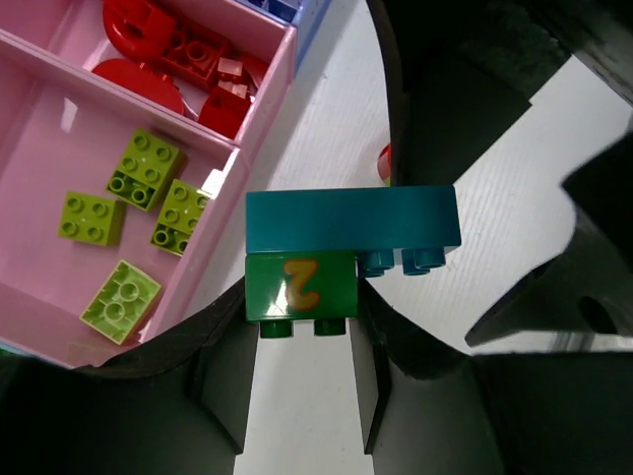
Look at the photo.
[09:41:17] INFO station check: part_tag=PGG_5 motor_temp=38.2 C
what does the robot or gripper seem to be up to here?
it looks like it's handling toy bricks, maybe sorting them by colour or putting them together.
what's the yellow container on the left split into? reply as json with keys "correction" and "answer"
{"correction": "the container on the left is pink, not yellow", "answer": "it's split into compartments"}
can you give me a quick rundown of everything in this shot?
a black gripper is holding a green brick with an orange mark on it, and a teal brick is right up against it. to the left there's a pink divided container with lime bricks in one part and red pieces in another. the surface underneath is whitish, and there are dark parts on the right side.
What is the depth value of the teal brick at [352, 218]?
0.119 meters.
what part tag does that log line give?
the part tag is PGG_5.
